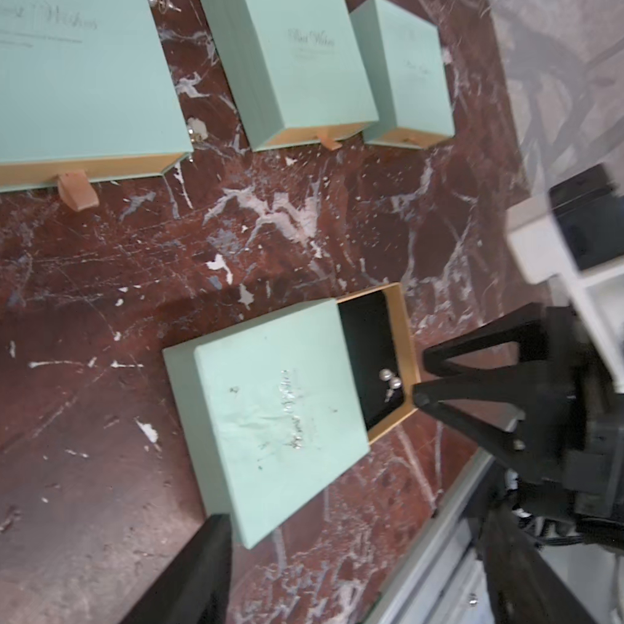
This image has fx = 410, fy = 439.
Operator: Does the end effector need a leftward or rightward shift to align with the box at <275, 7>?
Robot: Looks like left.
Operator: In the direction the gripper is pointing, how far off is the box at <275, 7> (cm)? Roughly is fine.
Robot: Approx. 22 centimeters.
